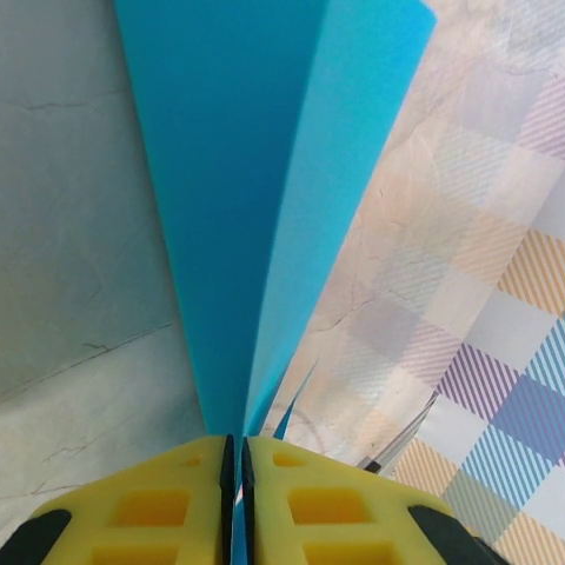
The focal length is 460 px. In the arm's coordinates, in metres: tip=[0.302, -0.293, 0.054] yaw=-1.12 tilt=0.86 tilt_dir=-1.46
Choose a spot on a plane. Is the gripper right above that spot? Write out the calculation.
Plane: at (240, 177)
Spot straight below the gripper: (128, 367)
Error right in the picture ≈ 0.026 m
Error up in the picture ≈ 0.045 m
Picture right, in the arm's axes = (cos(yaw), sin(yaw)) = (cos(-1.12), sin(-1.12)) = (0.436, -0.900)
Picture up, in the arm's axes = (-sin(yaw), cos(yaw)) = (0.900, 0.436)
Move = error right × picture right + error up × picture up = 0.026 × (0.436, -0.900) + 0.045 × (0.900, 0.436) = (0.052, -0.004) m
Goal = tip + move = (0.302, -0.293) + (0.052, -0.004) = (0.354, -0.297) m
Distance to move = √(0.052² + (-0.004)²) = 0.052 m
Lined up (within 0.02 m)? 0.052 ≥ 0.02, so no
